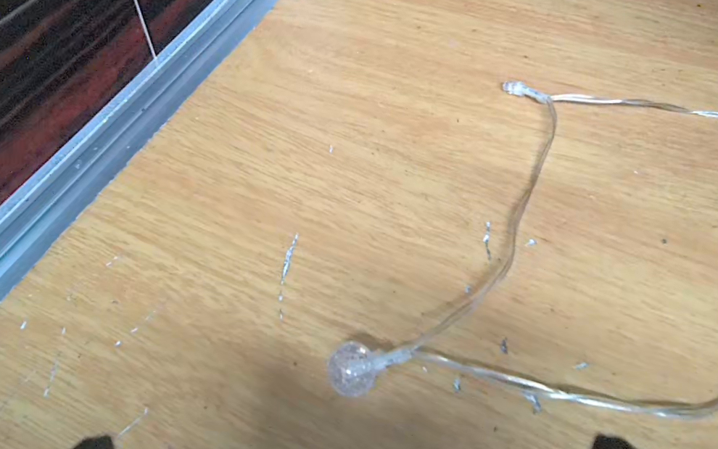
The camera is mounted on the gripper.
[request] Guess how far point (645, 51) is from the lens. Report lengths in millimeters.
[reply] 286 mm.
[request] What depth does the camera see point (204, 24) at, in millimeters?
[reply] 347 mm.
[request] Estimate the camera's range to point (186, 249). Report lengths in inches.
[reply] 8.4 in.
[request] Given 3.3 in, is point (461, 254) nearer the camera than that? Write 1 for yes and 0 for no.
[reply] 0
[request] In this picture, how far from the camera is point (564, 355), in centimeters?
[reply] 18.3 cm.
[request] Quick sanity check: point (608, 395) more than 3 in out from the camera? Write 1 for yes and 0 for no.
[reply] 1
